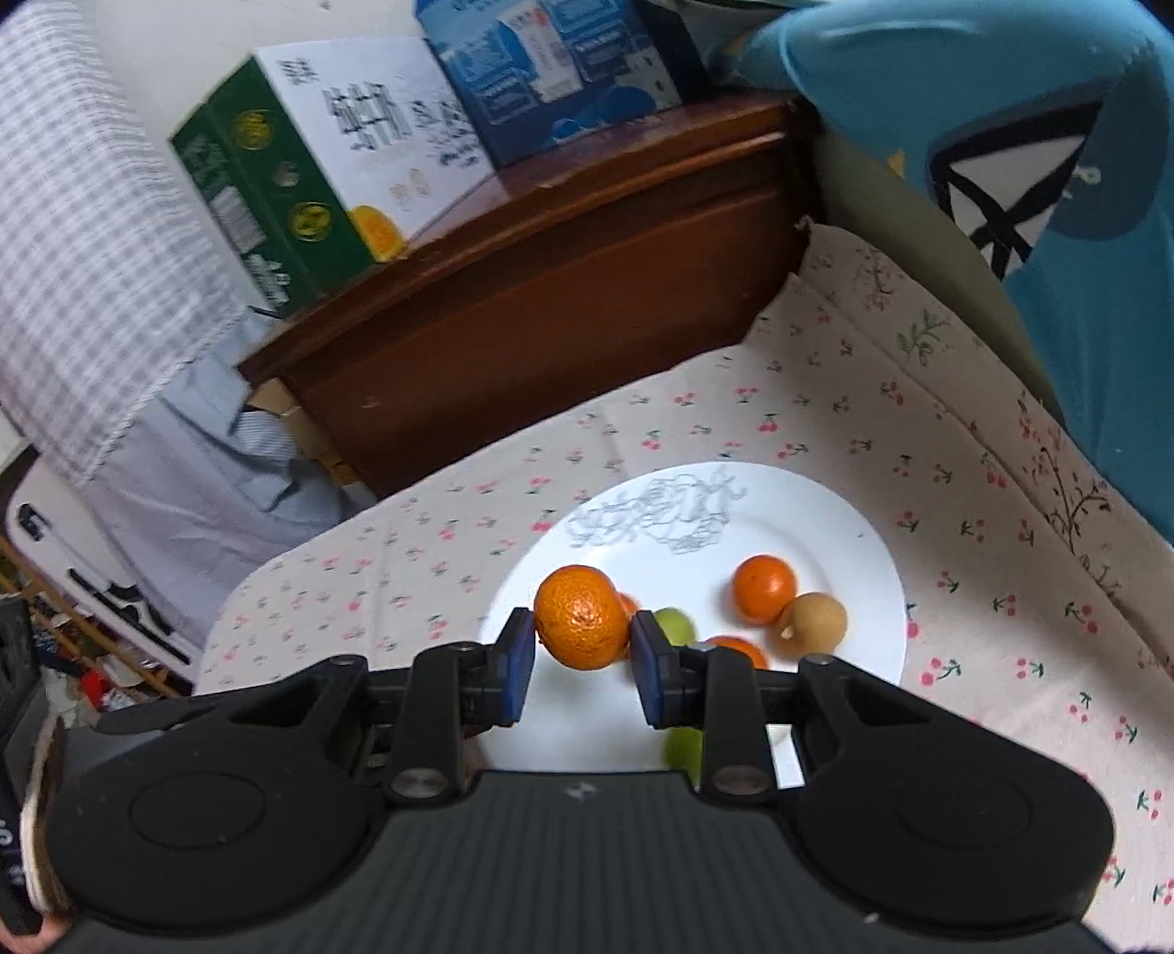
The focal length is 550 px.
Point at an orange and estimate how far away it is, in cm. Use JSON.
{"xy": [580, 617], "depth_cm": 14.4}
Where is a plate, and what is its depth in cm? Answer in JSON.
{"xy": [670, 534], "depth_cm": 29.2}
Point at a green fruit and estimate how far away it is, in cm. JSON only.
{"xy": [682, 743], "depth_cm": 18.4}
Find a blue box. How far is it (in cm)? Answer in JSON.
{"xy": [540, 74], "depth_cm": 44.3}
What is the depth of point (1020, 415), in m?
0.164
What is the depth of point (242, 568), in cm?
64.3
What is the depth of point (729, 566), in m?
0.263
